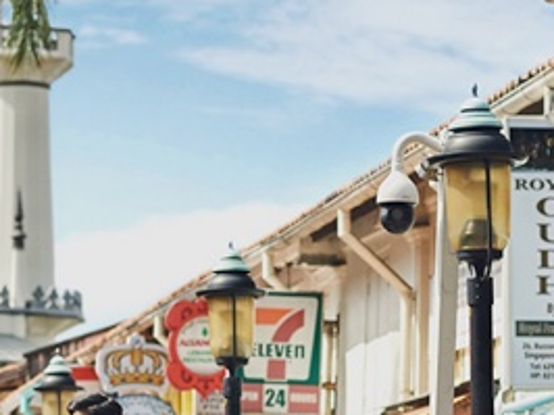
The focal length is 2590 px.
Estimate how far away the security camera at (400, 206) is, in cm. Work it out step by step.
Endpoints: (397, 169), (397, 234)
Actual span ≈ 36.8 cm
Span in pixels = 234 - 169 = 65 px
Distance = focal length · actual span / span in pixels = 2590 · 36.8 / 65 = 1466.3 cm
